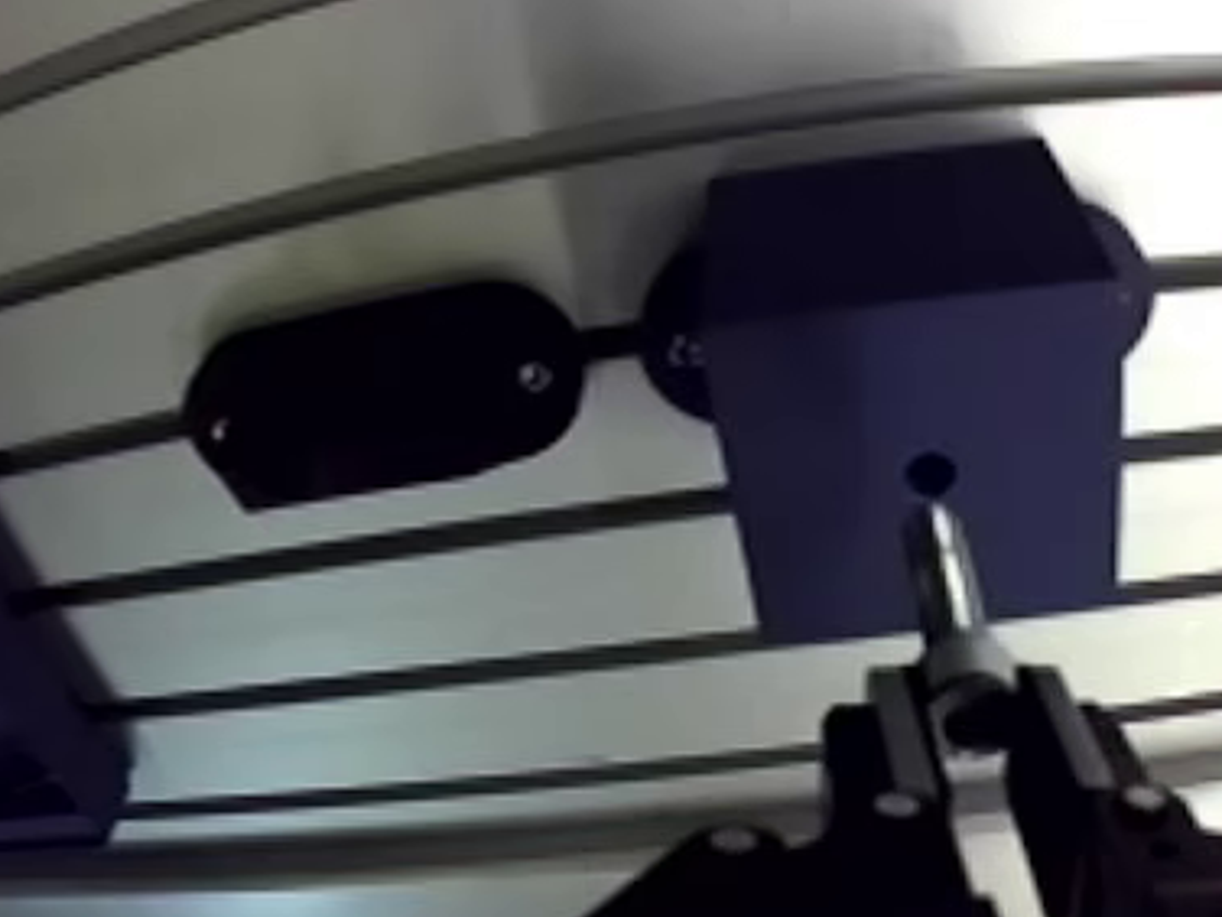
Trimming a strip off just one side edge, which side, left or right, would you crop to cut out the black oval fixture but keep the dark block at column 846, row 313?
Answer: left
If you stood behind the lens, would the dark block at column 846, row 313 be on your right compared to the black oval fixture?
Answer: yes
